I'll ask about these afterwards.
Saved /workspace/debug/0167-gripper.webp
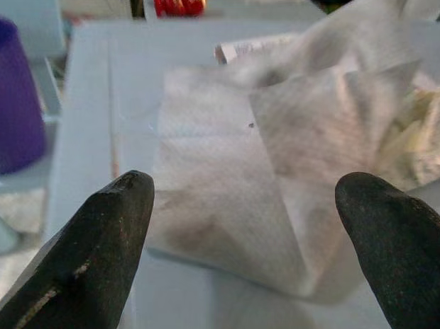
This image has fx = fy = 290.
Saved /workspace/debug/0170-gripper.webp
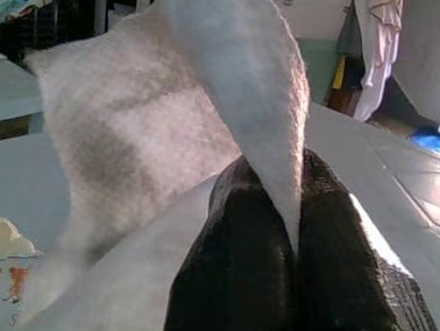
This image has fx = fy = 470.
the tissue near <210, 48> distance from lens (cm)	7.9
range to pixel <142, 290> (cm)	9.2
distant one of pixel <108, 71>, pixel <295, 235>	pixel <108, 71>
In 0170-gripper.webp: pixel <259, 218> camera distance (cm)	6.5
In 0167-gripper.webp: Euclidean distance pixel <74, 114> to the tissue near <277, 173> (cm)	14.6
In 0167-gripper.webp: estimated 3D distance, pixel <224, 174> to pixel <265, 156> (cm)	2.2
